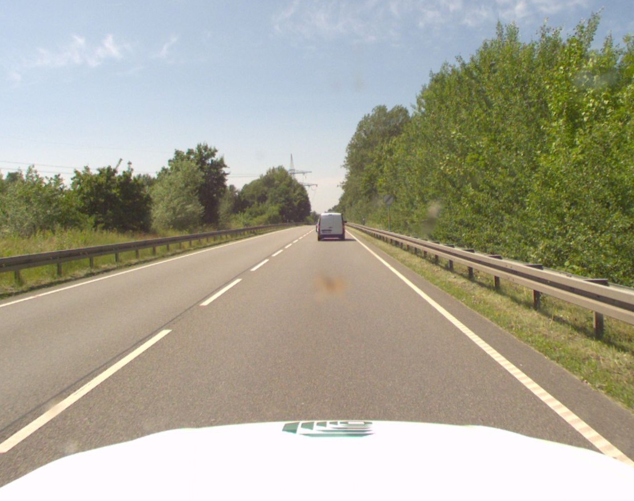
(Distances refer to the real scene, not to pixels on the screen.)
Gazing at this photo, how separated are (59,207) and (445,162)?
19031 mm

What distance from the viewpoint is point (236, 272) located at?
607 inches

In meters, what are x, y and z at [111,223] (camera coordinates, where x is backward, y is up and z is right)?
(-31.78, 1.58, -11.80)

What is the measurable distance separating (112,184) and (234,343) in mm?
30129

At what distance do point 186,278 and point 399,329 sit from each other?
25.8ft

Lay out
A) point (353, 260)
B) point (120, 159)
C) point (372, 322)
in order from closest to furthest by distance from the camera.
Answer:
point (372, 322), point (353, 260), point (120, 159)

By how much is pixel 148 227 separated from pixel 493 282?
28.9 meters

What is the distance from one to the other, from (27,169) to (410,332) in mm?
26766

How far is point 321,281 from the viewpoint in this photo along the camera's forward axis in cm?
1295

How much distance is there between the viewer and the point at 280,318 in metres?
8.33

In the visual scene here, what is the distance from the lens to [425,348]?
640 cm

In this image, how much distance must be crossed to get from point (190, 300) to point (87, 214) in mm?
25212

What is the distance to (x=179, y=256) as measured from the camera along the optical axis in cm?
2239

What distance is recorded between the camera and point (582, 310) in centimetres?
698

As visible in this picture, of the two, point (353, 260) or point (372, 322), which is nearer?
point (372, 322)

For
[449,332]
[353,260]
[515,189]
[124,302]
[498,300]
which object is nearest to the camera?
[449,332]

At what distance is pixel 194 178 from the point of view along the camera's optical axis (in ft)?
146

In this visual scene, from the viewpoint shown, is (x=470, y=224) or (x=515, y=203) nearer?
(x=515, y=203)

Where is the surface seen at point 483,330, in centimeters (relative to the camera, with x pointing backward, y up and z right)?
(-722, -101, 215)

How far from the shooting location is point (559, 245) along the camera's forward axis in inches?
466

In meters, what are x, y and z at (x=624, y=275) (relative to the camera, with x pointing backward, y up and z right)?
(-9.77, -0.42, 5.42)

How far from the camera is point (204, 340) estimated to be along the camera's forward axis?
6864 mm

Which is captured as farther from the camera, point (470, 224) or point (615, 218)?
point (470, 224)
